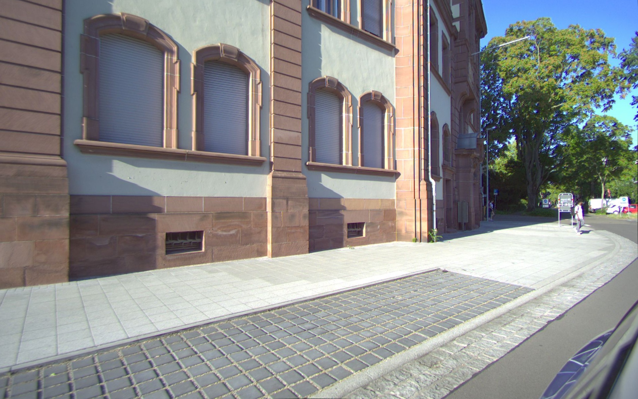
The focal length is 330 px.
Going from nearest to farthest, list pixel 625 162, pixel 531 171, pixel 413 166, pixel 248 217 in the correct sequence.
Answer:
pixel 248 217, pixel 413 166, pixel 531 171, pixel 625 162

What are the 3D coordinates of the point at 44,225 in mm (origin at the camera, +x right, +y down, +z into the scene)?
(-4609, 486, 5628)

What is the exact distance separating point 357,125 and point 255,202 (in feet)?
14.2

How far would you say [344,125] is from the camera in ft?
34.0

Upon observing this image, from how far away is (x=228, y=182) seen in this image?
791 centimetres

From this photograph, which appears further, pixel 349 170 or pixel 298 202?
pixel 349 170

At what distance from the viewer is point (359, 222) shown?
1094 cm

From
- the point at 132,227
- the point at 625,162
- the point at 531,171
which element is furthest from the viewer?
the point at 625,162

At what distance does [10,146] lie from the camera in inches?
215

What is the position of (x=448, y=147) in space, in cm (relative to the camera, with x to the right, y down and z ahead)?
(668, -231, 1642)

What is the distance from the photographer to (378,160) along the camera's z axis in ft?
37.9

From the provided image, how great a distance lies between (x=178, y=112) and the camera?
7220mm

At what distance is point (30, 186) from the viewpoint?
5.52 m

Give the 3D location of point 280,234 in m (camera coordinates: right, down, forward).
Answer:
(-0.88, 0.95, 8.46)

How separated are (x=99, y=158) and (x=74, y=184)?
0.62 m

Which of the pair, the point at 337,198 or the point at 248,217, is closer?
the point at 248,217

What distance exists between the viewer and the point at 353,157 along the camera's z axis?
1046 centimetres

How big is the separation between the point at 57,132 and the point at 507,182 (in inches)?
1971

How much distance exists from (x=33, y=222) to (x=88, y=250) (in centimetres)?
94

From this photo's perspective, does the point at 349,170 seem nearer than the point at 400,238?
Yes

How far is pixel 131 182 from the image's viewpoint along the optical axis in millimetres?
6672

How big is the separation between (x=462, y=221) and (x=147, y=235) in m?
15.3

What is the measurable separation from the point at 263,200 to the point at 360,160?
12.3 ft
